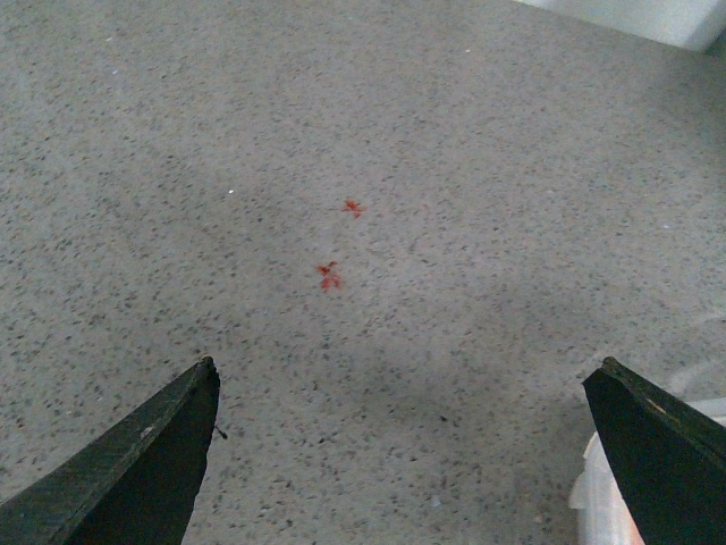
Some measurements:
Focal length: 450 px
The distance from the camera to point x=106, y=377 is 189 mm.
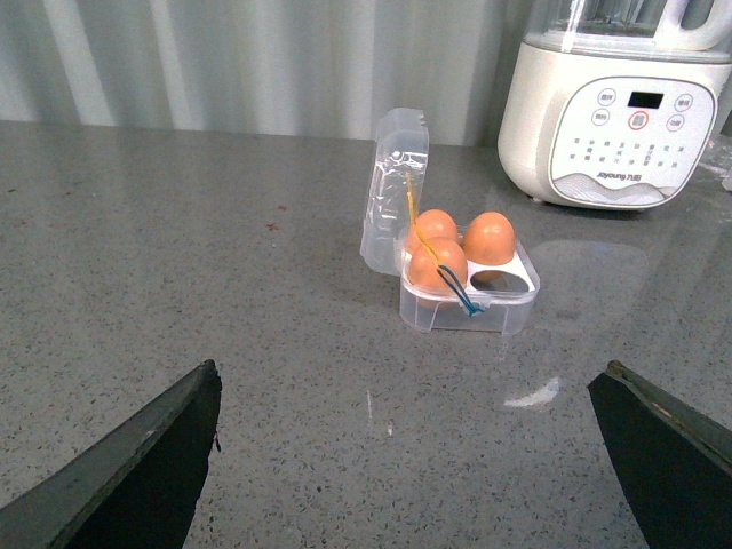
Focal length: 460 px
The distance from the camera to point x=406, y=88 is 713 mm.
